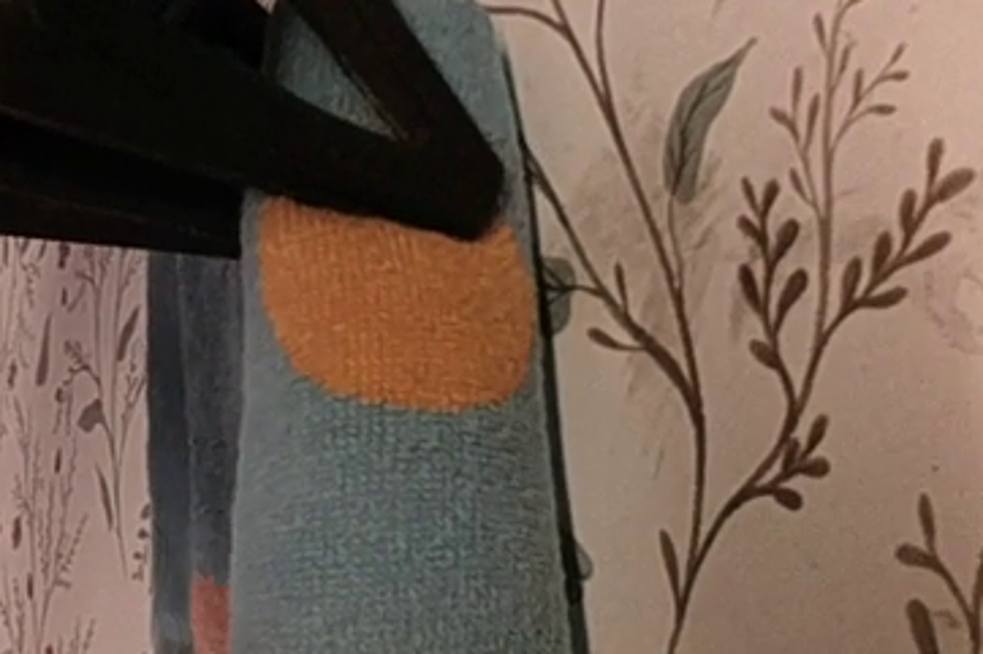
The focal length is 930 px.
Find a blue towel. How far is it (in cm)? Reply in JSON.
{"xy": [403, 622], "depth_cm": 10.9}
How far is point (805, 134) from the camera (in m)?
0.123
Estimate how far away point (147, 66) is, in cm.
11.2
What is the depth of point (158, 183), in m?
0.137
